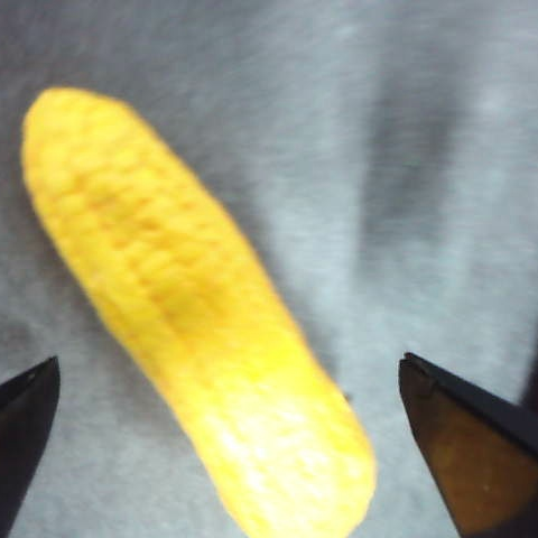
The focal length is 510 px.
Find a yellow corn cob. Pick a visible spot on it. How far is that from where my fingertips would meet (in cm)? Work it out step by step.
Where the fingertips would meet: pixel (231, 372), depth: about 13.3 cm
Yellow corn cob: pixel (169, 274), depth: about 11.5 cm
Ahead = object depth - fingertip depth = 11.5 - 13.3 = -1.8 cm
Right of the fingertips: about -1.4 cm
Down from the fingertips: about -2.6 cm
Straight-line distance = sqrt(ahead^2 + right^2 + down^2) = sqrt((-1.8)^2 + (-1.4)^2 + (-2.6)^2) = 3.5 cm
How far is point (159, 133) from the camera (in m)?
0.140
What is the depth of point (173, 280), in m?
0.115
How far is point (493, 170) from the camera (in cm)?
17.4
